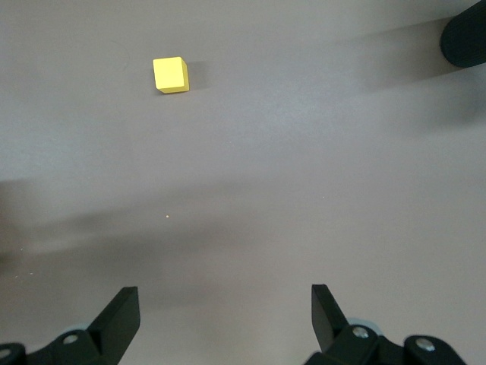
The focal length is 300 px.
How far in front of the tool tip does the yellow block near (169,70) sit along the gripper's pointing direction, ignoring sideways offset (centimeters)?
36.3 centimeters.
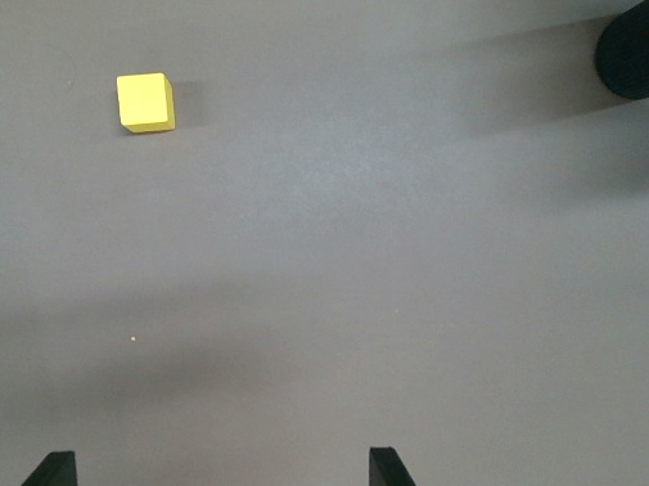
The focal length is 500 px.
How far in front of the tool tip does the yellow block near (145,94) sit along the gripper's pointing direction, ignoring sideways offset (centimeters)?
37.0 centimeters.
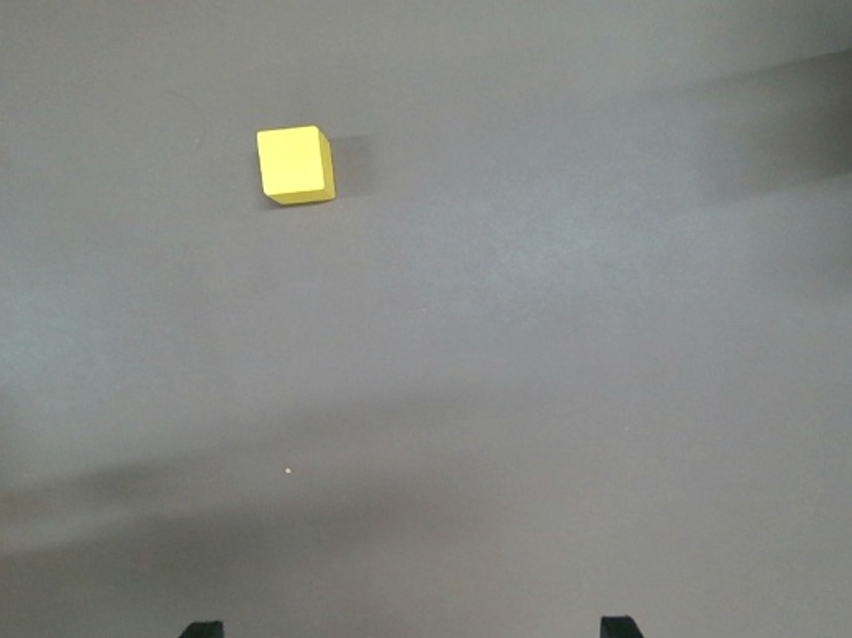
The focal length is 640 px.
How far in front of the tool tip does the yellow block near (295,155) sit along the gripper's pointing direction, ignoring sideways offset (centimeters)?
36.5 centimeters.
